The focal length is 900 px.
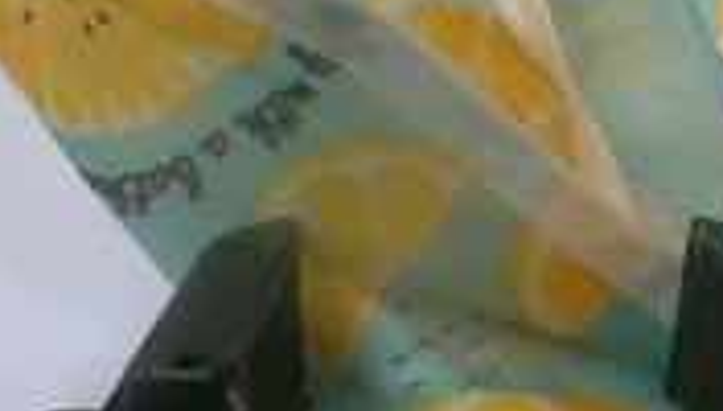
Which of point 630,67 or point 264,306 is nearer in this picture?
point 264,306

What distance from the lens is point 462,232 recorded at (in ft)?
0.324

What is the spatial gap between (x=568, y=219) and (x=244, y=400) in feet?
0.127

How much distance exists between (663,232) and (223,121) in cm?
5.2

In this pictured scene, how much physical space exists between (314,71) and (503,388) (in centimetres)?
3.8

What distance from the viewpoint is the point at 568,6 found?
122 mm

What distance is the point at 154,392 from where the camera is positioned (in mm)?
65

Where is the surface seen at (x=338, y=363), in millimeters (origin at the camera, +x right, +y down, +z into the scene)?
(-2, 17, 94)

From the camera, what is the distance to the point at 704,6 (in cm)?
13.9

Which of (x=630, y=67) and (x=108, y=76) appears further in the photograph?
(x=630, y=67)

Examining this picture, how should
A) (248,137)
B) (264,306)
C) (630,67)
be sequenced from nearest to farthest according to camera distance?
(264,306), (248,137), (630,67)

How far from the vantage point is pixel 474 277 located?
0.332ft

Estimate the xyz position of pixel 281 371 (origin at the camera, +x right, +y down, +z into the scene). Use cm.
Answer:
(-0.7, 1.5, 8.1)

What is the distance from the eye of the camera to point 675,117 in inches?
4.45

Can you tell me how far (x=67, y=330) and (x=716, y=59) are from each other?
0.094m

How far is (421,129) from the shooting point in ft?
0.301

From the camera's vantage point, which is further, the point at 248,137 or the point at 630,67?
the point at 630,67

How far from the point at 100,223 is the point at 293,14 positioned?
0.061m

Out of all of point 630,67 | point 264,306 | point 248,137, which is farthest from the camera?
point 630,67

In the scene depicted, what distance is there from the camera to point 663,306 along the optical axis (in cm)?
9.3

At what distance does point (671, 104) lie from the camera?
0.374 feet

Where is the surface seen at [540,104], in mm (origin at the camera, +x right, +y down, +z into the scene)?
(21, -12, 105)
